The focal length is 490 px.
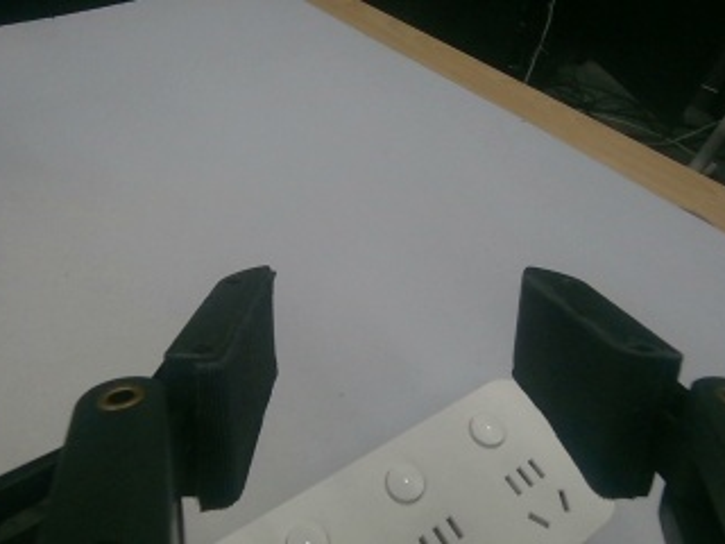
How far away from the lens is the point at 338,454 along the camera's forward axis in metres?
0.219

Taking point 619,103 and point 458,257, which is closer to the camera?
point 458,257

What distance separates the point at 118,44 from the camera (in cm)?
44.0

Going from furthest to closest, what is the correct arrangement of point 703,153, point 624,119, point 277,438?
point 624,119, point 703,153, point 277,438

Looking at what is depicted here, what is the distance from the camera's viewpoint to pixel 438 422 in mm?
200

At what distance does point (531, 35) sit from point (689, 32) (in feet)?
1.524

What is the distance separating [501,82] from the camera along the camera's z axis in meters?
0.478

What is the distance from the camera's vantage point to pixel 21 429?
0.683 feet

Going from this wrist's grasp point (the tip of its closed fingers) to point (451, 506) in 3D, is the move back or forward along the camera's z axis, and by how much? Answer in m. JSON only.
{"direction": "forward", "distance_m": 0.066}

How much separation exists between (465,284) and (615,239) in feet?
0.395

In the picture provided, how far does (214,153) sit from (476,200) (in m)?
0.190

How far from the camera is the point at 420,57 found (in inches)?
18.39

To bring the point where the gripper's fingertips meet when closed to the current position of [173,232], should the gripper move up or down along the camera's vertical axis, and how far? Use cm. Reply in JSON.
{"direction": "up", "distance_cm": 3.3}

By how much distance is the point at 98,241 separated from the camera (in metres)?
0.284

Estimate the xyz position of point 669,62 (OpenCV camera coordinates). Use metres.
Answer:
(0.862, -0.590, 1.415)

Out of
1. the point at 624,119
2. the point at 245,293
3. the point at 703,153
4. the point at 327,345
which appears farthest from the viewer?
the point at 624,119

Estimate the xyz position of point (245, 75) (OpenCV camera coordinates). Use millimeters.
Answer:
(-102, -170, 423)

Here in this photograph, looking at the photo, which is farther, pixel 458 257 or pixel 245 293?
pixel 458 257

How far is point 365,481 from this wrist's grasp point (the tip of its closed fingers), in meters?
0.097

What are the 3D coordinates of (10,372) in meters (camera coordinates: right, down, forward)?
(-0.168, 0.048, 0.225)

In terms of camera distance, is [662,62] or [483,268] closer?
[483,268]

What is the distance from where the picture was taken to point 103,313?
0.826 ft

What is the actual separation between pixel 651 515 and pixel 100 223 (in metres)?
0.327

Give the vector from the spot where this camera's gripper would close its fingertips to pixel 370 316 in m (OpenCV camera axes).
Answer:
(0.000, 0.016, 0.158)

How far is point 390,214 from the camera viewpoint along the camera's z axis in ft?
1.074

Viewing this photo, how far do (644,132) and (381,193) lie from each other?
1.707 metres
